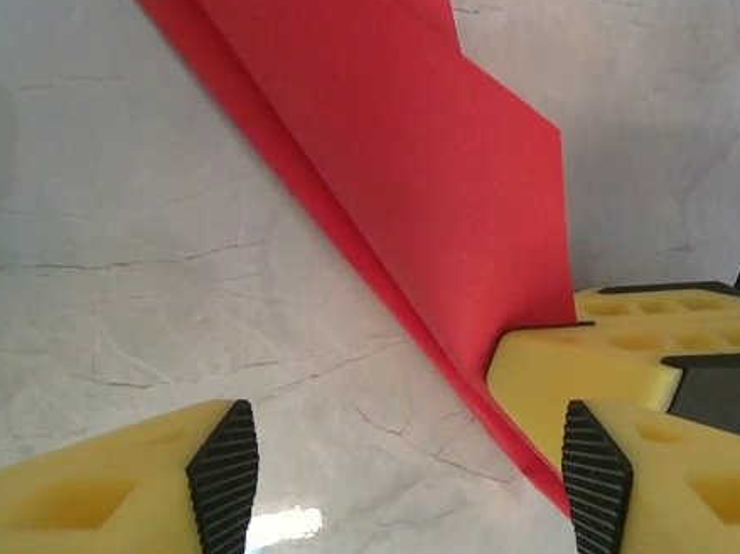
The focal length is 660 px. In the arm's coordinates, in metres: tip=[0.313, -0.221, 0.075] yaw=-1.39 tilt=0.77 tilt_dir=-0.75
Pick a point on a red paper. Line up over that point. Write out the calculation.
Red paper: at (302, 0)
Spot straight below the gripper: (238, 349)
Gap right in the image ≈ 0.008 m
Gap up in the image ≈ 0.071 m
Image right, in the arm's axes = (cos(yaw), sin(yaw)) = (cos(-1.39), sin(-1.39)) = (0.180, -0.984)
Image up, in the arm's axes = (-sin(yaw), cos(yaw)) = (0.984, 0.180)
Move = gap right × image right + gap up × image up = 0.008 × (0.180, -0.984) + 0.071 × (0.984, 0.180) = (0.071, 0.005) m
Target = tip + move = (0.313, -0.221) + (0.071, 0.005) = (0.384, -0.216) m
Length of the move = √(0.071² + 0.005²) = 0.071 m
Lined up before the move (within 0.02 m)? 0.071 ≥ 0.02, so no
